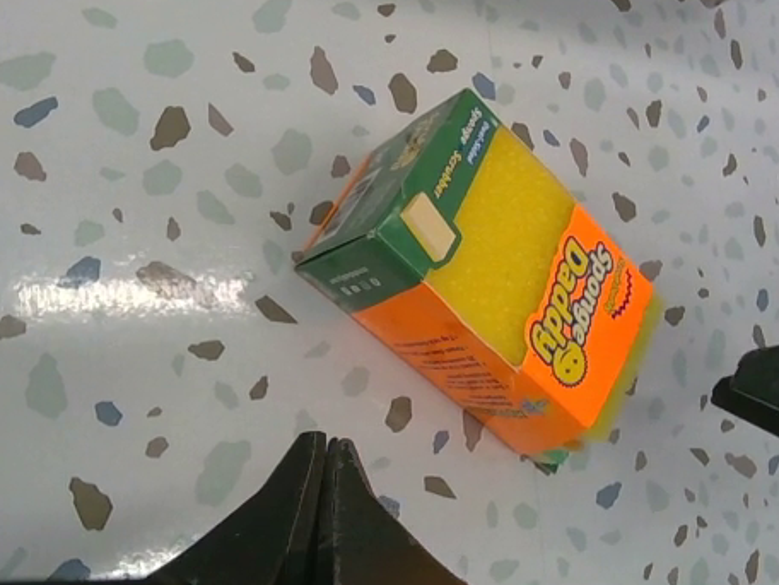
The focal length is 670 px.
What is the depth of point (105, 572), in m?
0.224
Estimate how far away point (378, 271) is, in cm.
22.8
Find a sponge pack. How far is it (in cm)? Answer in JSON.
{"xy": [451, 247], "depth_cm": 22.3}
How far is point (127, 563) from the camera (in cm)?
22.7
